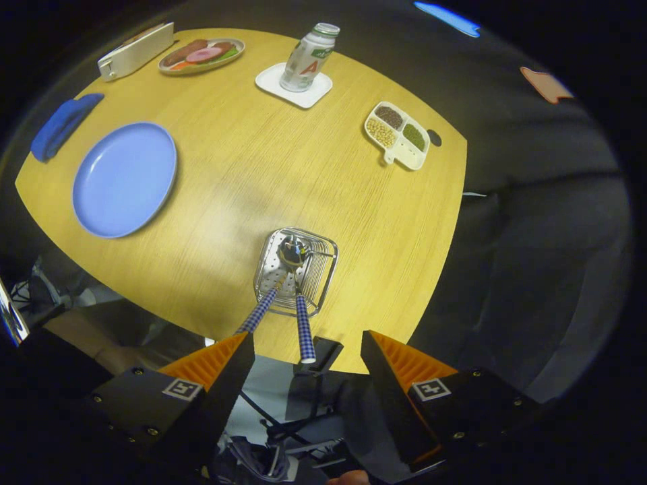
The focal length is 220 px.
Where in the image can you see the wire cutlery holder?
(317,246)

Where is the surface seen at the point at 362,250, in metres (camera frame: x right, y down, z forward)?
(0.062, 0.015, 0.351)

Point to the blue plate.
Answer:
(124,179)

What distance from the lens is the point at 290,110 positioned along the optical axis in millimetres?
324

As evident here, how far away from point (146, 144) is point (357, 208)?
37.0cm

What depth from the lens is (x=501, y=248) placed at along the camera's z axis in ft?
1.562

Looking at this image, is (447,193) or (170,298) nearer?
(170,298)

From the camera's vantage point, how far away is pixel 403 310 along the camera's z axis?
14.71 inches

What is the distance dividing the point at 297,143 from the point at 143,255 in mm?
312

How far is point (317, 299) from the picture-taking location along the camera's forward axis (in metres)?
0.327

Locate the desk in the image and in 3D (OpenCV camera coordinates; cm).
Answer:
(253,182), at (-10.1, -10.3, 30.3)

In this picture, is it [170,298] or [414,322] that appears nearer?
[170,298]

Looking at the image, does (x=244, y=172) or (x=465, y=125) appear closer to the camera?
(x=244, y=172)

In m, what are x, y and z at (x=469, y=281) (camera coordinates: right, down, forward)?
(0.418, 0.121, 0.523)

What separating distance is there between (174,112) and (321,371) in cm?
56.4

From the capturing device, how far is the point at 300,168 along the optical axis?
327 mm

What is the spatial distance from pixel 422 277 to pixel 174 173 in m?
0.461

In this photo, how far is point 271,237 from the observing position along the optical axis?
29.6 cm

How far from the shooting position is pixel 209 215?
28.1 cm

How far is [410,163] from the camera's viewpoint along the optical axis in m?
0.380
